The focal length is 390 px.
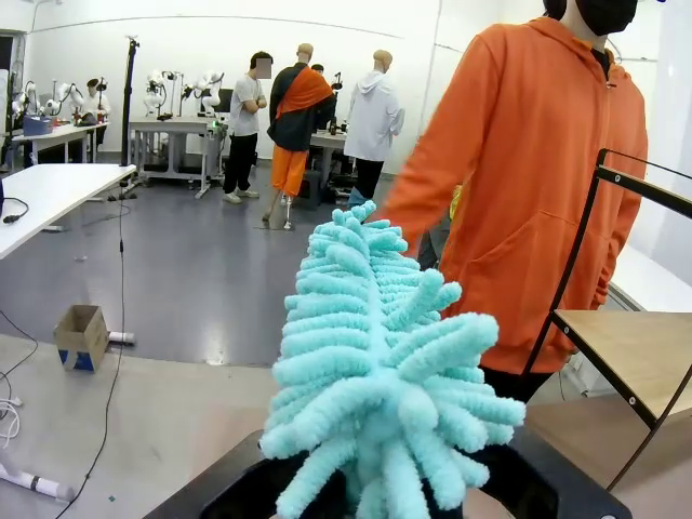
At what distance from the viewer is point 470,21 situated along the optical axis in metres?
4.803

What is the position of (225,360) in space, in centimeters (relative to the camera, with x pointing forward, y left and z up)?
(177.6, 57.8, -45.4)

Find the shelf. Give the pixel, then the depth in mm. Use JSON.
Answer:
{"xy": [633, 346], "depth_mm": 360}

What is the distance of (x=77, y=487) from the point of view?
0.965 m

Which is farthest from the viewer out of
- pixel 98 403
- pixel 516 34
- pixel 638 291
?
pixel 98 403

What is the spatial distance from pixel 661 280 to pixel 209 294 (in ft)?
7.718

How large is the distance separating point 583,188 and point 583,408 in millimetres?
376

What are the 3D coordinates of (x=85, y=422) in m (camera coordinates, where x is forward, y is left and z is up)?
(1.232, 1.041, -0.625)

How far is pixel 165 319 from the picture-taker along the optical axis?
6.474 ft

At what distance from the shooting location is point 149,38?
14.296ft

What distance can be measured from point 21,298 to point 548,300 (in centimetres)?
265.2

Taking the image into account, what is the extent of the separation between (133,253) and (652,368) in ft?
9.752

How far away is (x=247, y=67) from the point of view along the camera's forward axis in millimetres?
4778

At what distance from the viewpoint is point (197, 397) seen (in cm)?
152.5

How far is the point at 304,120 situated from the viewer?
297.8 centimetres

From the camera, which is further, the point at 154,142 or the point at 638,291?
the point at 154,142

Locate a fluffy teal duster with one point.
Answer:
(373,369)

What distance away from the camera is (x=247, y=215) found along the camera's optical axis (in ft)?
11.762

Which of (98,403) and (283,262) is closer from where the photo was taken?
(98,403)
